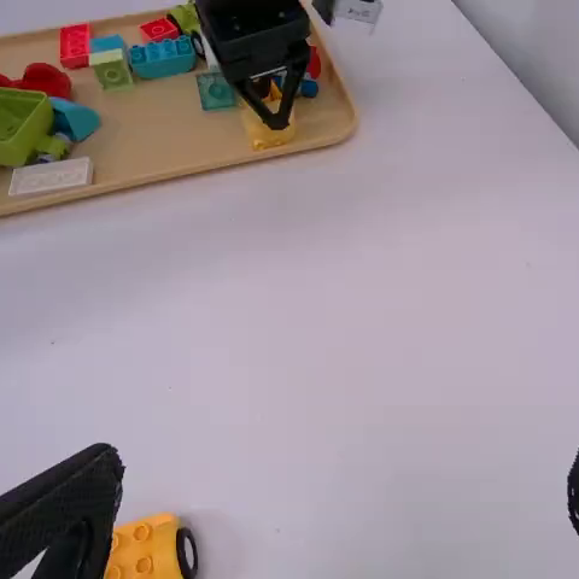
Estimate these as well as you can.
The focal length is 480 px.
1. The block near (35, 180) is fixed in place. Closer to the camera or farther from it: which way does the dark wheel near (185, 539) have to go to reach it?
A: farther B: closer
A
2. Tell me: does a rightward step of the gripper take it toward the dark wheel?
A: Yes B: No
B
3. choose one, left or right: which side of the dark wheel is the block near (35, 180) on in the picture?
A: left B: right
A
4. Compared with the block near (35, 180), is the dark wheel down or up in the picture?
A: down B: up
A
